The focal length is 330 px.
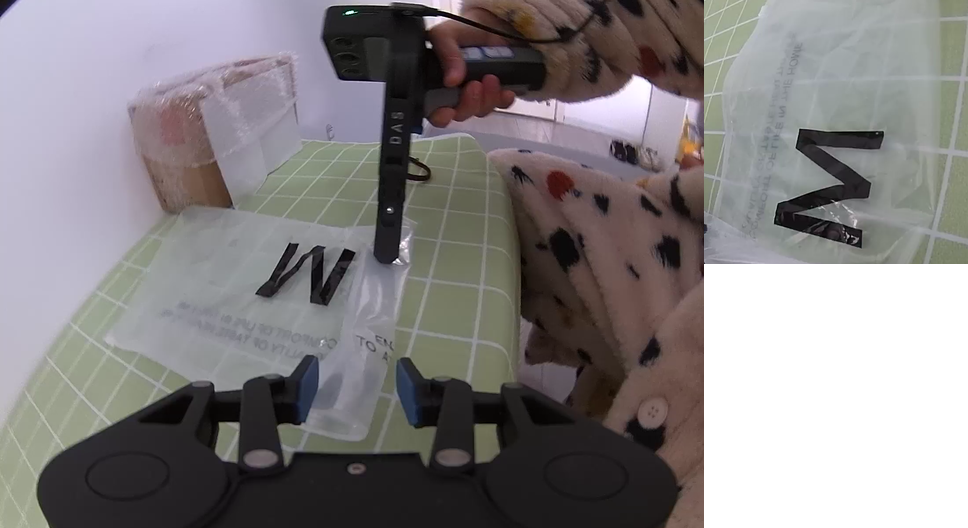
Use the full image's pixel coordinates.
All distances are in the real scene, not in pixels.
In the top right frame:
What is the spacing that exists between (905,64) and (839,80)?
4.9 centimetres

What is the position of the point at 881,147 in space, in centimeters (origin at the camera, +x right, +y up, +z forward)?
(2.7, -0.9, 19.1)

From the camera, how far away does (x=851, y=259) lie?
17.4 cm

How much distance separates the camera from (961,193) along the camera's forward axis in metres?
0.158

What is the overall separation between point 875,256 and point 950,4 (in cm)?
16.0

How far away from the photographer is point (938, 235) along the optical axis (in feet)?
0.526

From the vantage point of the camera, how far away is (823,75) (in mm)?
231

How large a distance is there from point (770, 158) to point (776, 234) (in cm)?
5.6

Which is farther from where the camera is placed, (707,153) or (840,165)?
(707,153)

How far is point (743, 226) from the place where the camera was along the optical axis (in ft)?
0.729

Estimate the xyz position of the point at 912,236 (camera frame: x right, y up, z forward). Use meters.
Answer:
(0.042, -0.056, 0.167)

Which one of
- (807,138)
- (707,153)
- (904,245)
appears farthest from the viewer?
(707,153)

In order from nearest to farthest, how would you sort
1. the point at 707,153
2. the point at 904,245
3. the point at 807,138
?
the point at 904,245 → the point at 807,138 → the point at 707,153

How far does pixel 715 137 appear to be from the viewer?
11.72 inches

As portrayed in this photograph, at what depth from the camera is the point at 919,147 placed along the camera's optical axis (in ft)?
0.582

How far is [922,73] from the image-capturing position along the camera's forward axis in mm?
186

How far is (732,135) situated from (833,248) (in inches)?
5.72

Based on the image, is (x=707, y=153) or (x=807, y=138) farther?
(x=707, y=153)

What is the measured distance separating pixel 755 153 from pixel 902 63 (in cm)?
12.4

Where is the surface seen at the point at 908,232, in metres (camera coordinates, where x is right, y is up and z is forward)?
(0.040, -0.054, 0.169)

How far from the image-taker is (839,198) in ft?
0.649

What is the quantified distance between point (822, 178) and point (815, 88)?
0.219ft
